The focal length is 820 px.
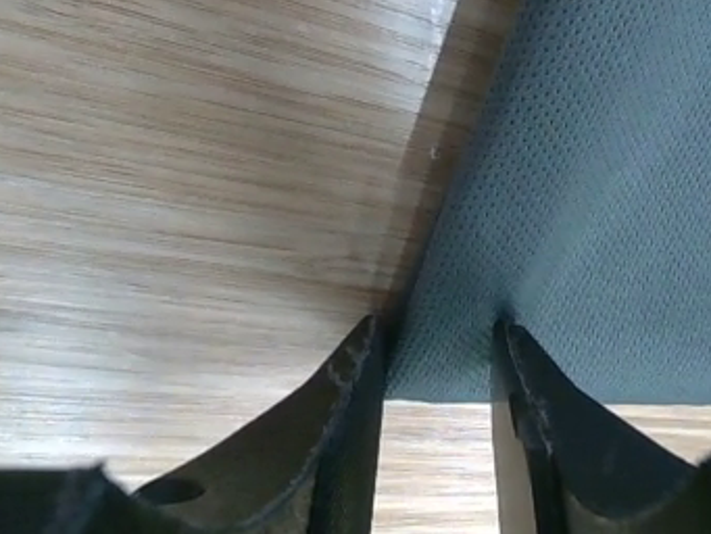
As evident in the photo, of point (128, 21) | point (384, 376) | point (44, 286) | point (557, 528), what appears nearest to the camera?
point (557, 528)

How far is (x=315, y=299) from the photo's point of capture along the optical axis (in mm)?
144

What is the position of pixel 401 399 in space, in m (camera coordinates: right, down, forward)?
(0.009, 0.025, 0.158)

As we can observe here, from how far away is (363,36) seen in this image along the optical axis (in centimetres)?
11.6

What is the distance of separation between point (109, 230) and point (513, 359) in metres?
0.06

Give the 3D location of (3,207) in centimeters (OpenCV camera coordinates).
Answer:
(-4.9, -0.8, 12.1)

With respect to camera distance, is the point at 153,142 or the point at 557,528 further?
the point at 153,142

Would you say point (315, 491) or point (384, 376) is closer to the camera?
point (315, 491)

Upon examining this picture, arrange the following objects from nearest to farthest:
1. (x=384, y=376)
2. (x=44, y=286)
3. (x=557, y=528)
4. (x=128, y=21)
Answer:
(x=557, y=528)
(x=128, y=21)
(x=44, y=286)
(x=384, y=376)

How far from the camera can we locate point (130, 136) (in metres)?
0.12

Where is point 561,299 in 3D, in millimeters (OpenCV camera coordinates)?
(39, 6, 150)

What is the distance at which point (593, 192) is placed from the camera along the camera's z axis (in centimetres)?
13.6

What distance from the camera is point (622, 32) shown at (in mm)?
119

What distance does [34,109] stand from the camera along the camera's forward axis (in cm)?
11.3

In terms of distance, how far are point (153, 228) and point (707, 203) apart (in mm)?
97

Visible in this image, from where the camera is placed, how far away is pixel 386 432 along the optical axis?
170mm

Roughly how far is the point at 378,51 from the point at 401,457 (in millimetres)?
92

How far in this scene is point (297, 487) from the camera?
0.261 feet

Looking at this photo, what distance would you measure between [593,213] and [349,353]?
0.05m

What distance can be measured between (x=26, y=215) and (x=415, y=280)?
62mm

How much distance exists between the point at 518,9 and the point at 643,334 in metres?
0.07

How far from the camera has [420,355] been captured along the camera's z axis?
15.1 cm

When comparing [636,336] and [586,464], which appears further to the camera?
[636,336]
